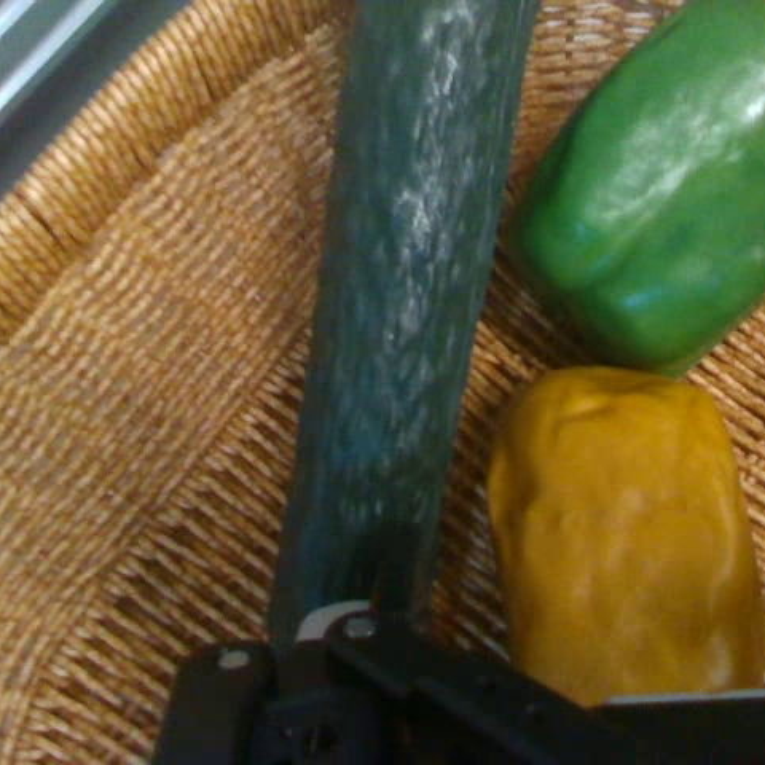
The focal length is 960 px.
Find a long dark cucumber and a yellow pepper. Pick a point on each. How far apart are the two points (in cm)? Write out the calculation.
Long dark cucumber: at (402, 302), depth ≈ 18.8 cm
Yellow pepper: at (623, 528), depth ≈ 19.1 cm
Gap across the image ≈ 6.3 cm
Depth gap = 19.1 - 18.8 = 0.3 cm
Distance = sqrt(gap across the image^2 + depth gap^2) = sqrt(6.3^2 + 0.3^2) = 6.3 cm
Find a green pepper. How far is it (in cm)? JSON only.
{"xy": [695, 176], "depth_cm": 20.8}
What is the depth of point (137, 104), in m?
0.214
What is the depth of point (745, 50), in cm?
20.9
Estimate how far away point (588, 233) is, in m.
0.208
